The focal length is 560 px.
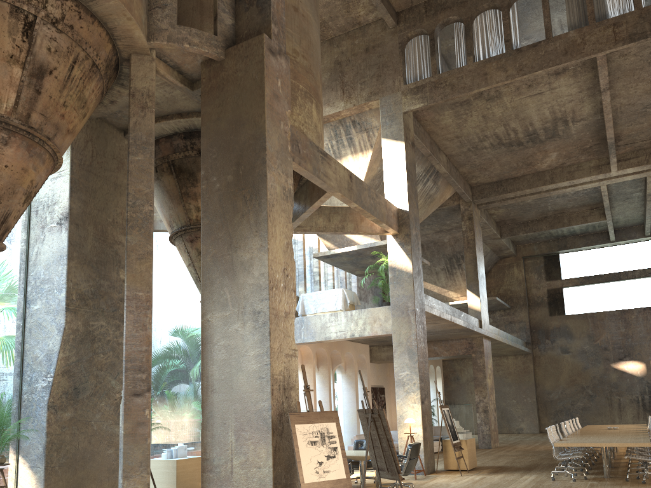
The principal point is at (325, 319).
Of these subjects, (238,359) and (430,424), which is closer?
(238,359)

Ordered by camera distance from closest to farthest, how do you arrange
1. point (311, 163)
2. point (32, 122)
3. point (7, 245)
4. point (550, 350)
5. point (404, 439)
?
point (32, 122)
point (311, 163)
point (404, 439)
point (550, 350)
point (7, 245)

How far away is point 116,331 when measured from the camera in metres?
9.09

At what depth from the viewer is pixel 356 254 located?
17014 millimetres

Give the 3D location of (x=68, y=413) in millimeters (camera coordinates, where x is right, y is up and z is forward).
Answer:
(-3927, -1447, 8554)

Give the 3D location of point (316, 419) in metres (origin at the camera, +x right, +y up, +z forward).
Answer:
(-0.11, -1.18, 6.61)

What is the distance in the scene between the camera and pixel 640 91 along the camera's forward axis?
14442 mm

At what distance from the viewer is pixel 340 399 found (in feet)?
193

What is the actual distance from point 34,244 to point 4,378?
37242mm

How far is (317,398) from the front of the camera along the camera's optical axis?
18.1m

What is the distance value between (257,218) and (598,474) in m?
9.24

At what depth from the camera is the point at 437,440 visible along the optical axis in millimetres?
18775

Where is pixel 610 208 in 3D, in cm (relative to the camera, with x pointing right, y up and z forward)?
(1185, 463, 2321)

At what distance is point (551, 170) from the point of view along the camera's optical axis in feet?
62.7

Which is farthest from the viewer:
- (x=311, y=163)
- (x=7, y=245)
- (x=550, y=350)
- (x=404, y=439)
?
(x=7, y=245)

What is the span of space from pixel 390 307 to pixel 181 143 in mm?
6494

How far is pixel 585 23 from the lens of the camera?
12.3m

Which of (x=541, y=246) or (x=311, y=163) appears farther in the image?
(x=541, y=246)

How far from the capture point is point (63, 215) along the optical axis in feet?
28.2

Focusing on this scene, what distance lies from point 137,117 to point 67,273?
8.73 feet

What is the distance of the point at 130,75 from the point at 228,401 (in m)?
4.50

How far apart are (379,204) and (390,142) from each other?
2.36m

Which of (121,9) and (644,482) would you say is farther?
(644,482)
